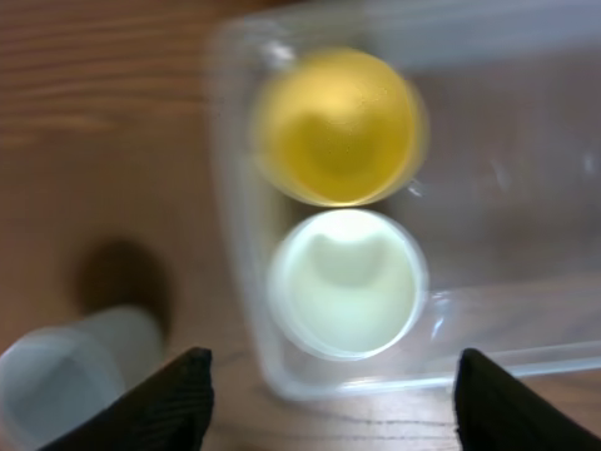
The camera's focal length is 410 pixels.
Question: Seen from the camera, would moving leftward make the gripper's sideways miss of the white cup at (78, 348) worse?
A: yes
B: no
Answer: B

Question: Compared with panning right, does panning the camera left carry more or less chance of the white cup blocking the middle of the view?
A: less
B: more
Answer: B

